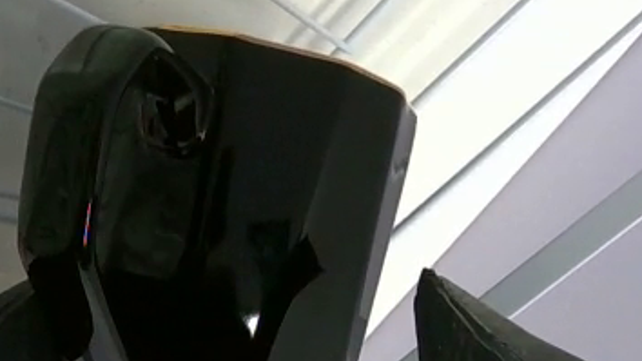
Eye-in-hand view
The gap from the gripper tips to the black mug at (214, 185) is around 0.02 m.
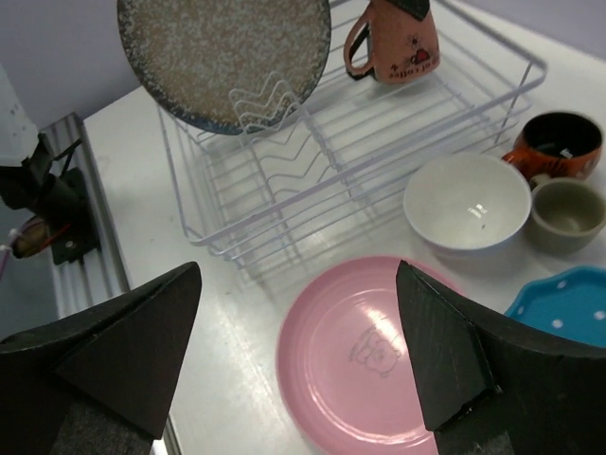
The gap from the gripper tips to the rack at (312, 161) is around 0.40 m.
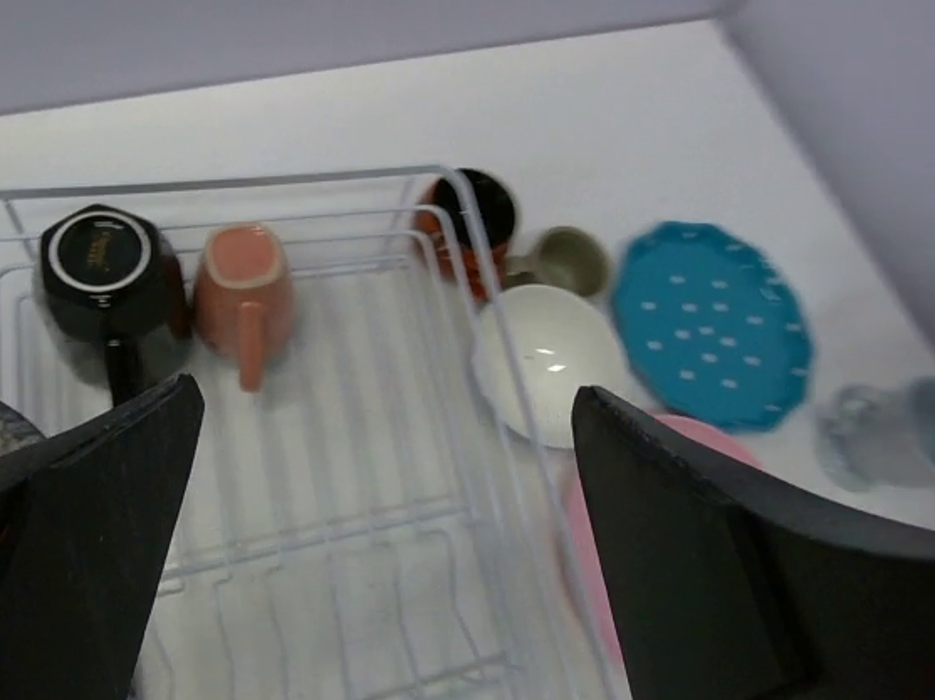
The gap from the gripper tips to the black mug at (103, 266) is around 0.24 m.
